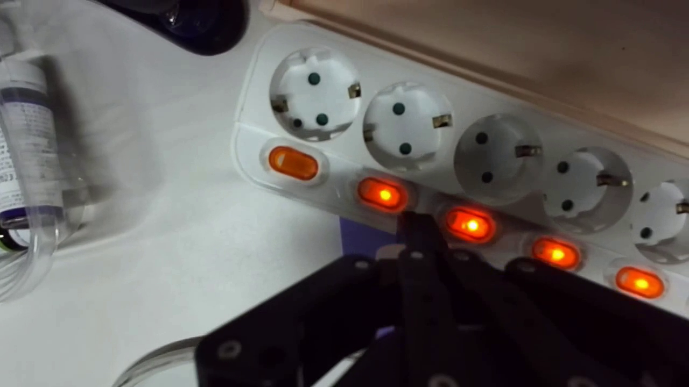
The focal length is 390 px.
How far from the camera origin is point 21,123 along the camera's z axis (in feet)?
0.597

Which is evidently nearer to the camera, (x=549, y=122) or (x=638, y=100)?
(x=549, y=122)

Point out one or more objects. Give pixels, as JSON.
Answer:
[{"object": "extension cord", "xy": [431, 185]}]

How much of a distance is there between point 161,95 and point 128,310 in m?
0.122

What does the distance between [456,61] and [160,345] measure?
0.227m

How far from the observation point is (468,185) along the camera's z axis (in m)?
0.182

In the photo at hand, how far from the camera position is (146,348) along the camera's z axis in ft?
0.748

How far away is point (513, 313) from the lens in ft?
0.304

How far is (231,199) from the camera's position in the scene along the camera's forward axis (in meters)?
0.215

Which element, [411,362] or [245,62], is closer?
[411,362]

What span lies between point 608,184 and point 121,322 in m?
0.266

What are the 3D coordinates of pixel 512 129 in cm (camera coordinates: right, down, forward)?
(7.6, -3.0, 18.1)

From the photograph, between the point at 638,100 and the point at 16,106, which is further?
the point at 638,100

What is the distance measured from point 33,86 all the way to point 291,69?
126 mm

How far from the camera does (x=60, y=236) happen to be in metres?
0.190

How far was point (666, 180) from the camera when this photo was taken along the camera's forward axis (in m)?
0.173

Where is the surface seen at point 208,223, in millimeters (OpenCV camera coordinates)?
(-76, 15, 217)

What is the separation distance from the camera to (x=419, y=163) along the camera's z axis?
0.184 meters
